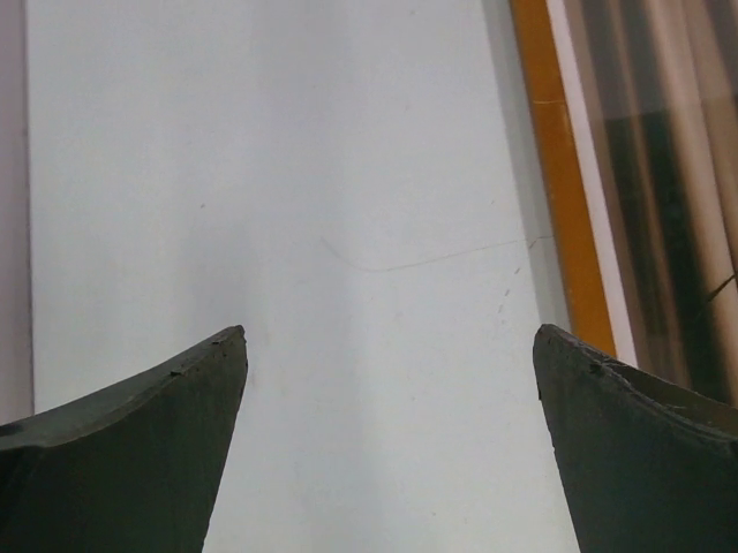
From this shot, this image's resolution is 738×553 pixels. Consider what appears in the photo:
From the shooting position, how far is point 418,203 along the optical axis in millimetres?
330

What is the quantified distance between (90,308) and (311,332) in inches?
6.71

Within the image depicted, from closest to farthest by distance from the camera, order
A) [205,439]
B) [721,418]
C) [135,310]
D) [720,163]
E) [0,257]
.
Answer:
[721,418]
[205,439]
[720,163]
[135,310]
[0,257]

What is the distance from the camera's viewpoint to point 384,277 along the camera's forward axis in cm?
32.9

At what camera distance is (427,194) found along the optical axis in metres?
0.329

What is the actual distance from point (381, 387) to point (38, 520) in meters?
0.265

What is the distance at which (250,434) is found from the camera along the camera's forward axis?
1.106 feet

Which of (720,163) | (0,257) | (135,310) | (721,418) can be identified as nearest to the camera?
(721,418)

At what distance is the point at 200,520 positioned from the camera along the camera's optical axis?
11.6 cm

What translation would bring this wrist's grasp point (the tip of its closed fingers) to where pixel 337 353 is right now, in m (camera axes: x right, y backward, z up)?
(-0.026, -0.182, -0.032)

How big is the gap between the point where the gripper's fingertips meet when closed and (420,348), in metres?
0.175

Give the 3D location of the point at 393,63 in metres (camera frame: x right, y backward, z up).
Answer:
(0.017, -0.343, 0.147)

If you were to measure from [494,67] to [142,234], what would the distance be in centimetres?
27.5

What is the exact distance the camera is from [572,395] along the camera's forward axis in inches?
4.51

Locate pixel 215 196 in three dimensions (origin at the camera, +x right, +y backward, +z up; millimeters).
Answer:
(-110, -361, 57)

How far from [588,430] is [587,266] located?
0.696ft

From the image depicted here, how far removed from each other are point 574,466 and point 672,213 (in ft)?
0.775

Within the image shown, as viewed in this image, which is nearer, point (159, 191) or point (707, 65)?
point (707, 65)

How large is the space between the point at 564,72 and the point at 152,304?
1.057ft

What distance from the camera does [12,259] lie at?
0.416 m

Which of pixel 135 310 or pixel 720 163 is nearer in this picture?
pixel 720 163

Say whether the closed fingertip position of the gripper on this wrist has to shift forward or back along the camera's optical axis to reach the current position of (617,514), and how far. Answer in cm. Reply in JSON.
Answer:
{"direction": "back", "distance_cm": 5.7}

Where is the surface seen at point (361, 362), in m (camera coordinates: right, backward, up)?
(-0.005, -0.327, -0.056)

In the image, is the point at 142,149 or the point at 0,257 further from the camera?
the point at 0,257

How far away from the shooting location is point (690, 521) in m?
0.069

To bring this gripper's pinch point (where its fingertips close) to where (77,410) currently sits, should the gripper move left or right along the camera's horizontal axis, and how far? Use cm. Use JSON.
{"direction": "left", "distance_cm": 5.6}

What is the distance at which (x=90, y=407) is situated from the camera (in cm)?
8.9
